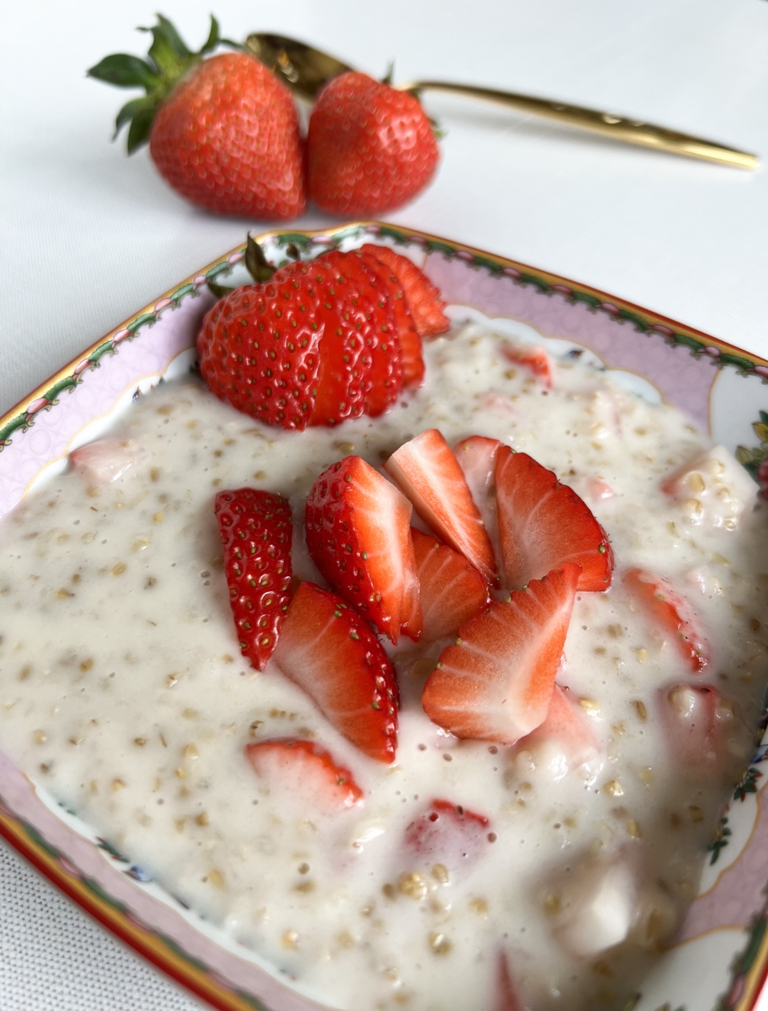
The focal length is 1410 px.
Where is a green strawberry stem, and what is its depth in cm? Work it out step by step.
Location: (153, 75)
Edge pixels: (112, 138), (211, 14)
Apparent span = sqrt((211 - 112)**2 + (138 - 14)**2) = 159 px
Real span ~ 3.6 cm
Depth = focal length * real span / apparent span = 1410 * 3.6 / 159 = 31.9 cm
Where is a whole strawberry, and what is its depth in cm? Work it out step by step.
Location: (213, 125)
Edge pixels: (112, 54), (302, 206)
Apparent span = sqrt((302 - 112)**2 + (206 - 54)**2) = 243 px
Real span ~ 5.6 cm
Depth = focal length * real span / apparent span = 1410 * 5.6 / 243 = 32.5 cm
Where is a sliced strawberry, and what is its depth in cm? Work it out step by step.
Location: (366, 545)
Edge pixels: (334, 464), (412, 638)
Apparent span = sqrt((412 - 334)**2 + (638 - 464)**2) = 191 px
Real span ~ 3.4 cm
Depth = focal length * real span / apparent span = 1410 * 3.4 / 191 = 25.1 cm
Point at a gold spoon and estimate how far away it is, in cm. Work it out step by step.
Location: (642, 133)
Edge pixels: (246, 44), (755, 157)
Apparent span = sqrt((755 - 246)**2 + (157 - 44)**2) = 521 px
Real span ~ 13.8 cm
Depth = focal length * real span / apparent span = 1410 * 13.8 / 521 = 37.3 cm
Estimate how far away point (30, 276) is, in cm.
32.7
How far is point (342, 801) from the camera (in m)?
0.231
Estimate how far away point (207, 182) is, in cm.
32.7
